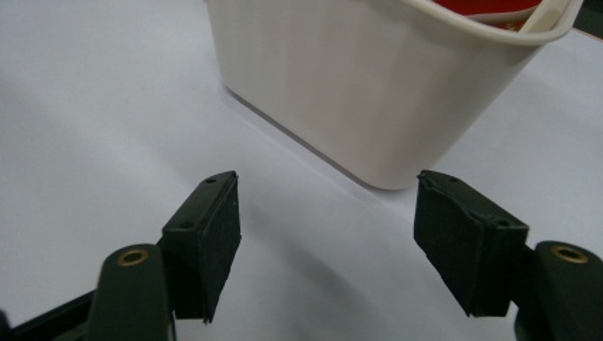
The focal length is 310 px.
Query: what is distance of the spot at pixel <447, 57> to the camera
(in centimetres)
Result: 8.7 cm
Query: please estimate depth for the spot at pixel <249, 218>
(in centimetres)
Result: 13.9 cm
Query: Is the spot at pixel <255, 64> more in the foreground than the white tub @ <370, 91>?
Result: No
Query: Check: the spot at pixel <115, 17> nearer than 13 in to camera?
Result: Yes
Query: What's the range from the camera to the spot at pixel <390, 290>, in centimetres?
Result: 12.9 cm
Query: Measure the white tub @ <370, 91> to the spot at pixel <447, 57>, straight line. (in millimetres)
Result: 30 mm
